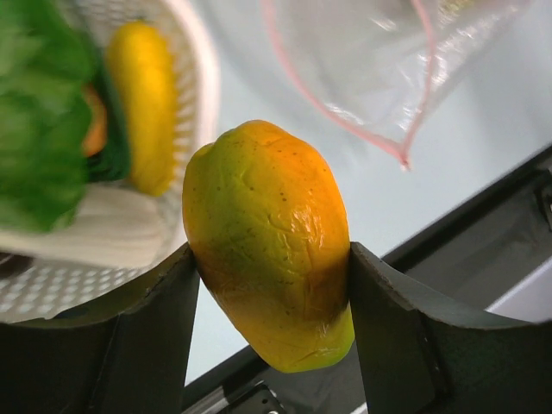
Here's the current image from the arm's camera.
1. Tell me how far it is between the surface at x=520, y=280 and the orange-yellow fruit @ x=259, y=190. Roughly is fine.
About 49 centimeters.
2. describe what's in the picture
A gripper with two dark fingers holds a mottled orange, yellow and green fruit above a pale surface, with a white basket of produce on the left and a clear plastic bag with a pink edge at the top right.
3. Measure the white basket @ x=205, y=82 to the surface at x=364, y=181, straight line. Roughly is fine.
About 21 centimeters.
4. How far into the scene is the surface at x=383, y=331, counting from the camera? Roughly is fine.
About 9 centimeters.
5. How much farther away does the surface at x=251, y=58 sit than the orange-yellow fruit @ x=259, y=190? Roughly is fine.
About 20 centimeters.
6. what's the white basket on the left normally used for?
Holding or carrying items such as produce
